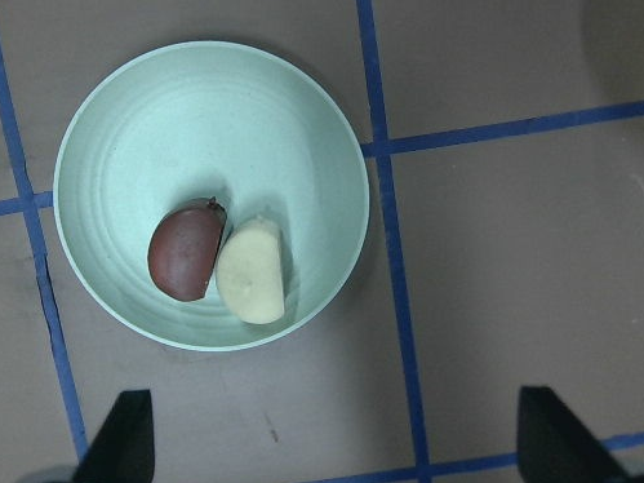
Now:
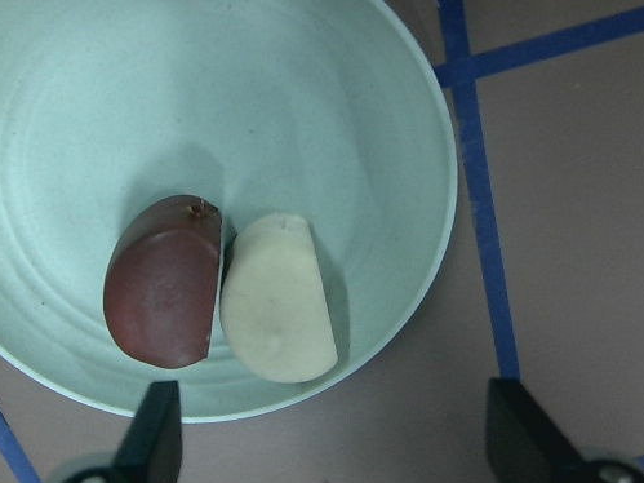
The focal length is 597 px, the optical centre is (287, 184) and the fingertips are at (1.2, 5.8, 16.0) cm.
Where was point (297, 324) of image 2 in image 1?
[261, 281]
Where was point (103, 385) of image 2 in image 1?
[135, 315]
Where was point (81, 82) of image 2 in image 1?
[159, 125]
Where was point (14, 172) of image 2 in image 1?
[110, 172]
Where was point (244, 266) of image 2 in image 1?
[234, 240]
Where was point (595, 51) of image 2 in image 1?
[465, 147]
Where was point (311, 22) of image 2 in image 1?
[294, 107]
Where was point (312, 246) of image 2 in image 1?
[278, 237]
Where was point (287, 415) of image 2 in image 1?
[246, 356]
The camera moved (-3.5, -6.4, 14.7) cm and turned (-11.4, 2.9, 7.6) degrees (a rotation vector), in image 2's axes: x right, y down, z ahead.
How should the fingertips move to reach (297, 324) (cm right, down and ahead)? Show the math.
In image 1: (261, 281)
Lens distortion: small
Without the rotation = (261, 281) rotated by (11.4, -2.9, -7.6) degrees = (236, 166)
Disparity in y = 166 − 324 = -158 px
Pixels from centre = 166 − 184 = -18 px
Depth = (focal length × move down − pixels from centre × move ahead) / disparity = (597 × (-6.4) − (-18) × 14.7) / (-158) = (-3820.8 − (-264.6)) / (-158) = -3556.2 / (-158) = 22.5 cm
Right of the camera = (x − centre x) × depth / focal length = (297 − 287) × 22.5 / 597 = 0.4 cm
Down from the camera = (y − centre y) × depth / focal length = (324 − 184) × 22.5 / 597 = 5.3 cm
From the fingertips = (right, down, depth) − fingertips = (0.4, 5.3, 22.5) − (1.2, 5.8, 16.0) = (-0.8, -0.5, 6.5) cm
Between the fingers? no
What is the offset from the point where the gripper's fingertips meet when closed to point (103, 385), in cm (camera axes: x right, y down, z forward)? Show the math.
In image 1: (135, 315)
Lens distortion: small
Without the rotation = (135, 315) rotated by (11.4, -2.9, -7.6) degrees = (118, 216)
Disparity in y = 216 − 385 = -169 px
Pixels from centre = 216 − 184 = 32 px
Depth = (focal length × move down − pixels from centre × move ahead) / disparity = (597 × (-6.4) − 32 × 14.7) / (-169) = (-3820.8 − 470.4) / (-169) = -4291.2 / (-169) = 25.4 cm
Right of the camera = (x − centre x) × depth / focal length = (103 − 287) × 25.4 / 597 = -7.8 cm
Down from the camera = (y − centre y) × depth / focal length = (385 − 184) × 25.4 / 597 = 8.6 cm
From the fingertips = (right, down, depth) − fingertips = (-7.8, 8.6, 25.4) − (1.2, 5.8, 16.0) = (-9.0, 2.8, 9.4) cm
Between the fingers? no
